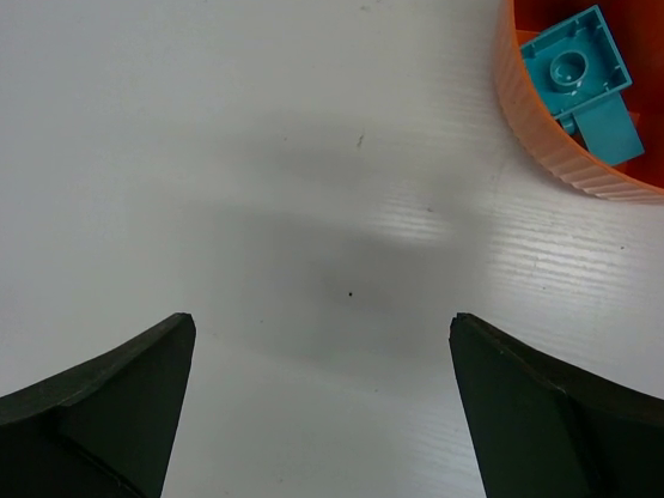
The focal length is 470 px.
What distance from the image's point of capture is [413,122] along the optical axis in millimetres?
267

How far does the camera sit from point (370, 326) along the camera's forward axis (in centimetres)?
28.1

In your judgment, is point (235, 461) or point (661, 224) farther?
point (235, 461)

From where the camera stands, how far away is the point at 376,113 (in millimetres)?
272

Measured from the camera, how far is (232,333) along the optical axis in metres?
0.302

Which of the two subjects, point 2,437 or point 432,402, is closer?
point 2,437

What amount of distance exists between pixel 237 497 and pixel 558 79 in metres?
0.304

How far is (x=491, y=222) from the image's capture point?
0.261m

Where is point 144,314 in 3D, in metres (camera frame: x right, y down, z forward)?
(-0.127, 0.044, 0.316)

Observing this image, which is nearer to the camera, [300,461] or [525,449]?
[525,449]

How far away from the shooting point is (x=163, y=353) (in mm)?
121

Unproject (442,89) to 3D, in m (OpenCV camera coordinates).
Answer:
(0.061, -0.089, 0.262)

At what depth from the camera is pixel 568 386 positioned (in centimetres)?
8.6

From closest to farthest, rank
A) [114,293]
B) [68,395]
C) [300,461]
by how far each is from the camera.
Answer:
[68,395] < [300,461] < [114,293]

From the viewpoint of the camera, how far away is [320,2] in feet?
0.902

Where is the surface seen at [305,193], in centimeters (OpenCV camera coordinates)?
(-1.6, -3.3, 28.4)

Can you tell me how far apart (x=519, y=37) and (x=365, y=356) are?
0.185 metres

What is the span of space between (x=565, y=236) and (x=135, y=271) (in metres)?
0.266

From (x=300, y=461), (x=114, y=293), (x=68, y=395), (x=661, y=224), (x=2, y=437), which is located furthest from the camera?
(x=114, y=293)

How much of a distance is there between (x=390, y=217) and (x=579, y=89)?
11.8 centimetres

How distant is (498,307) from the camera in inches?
10.36

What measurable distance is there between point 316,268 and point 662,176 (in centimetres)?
17.7

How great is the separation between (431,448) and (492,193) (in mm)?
153
